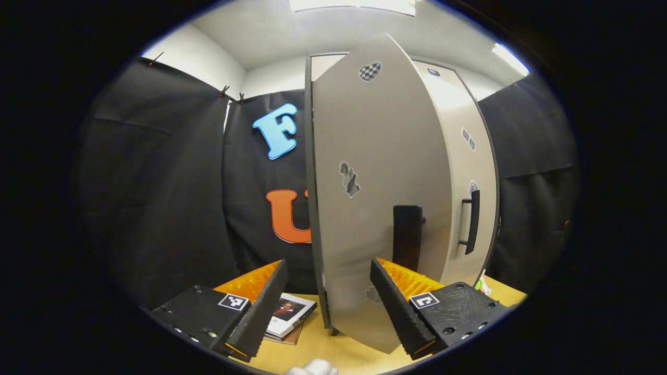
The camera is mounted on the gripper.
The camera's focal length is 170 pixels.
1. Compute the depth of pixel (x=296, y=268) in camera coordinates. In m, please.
about 0.829 m
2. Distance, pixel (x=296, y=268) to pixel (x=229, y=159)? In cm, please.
about 81.4 cm
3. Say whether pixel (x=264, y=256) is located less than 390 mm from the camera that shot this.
no
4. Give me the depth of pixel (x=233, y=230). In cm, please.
about 81.6 cm
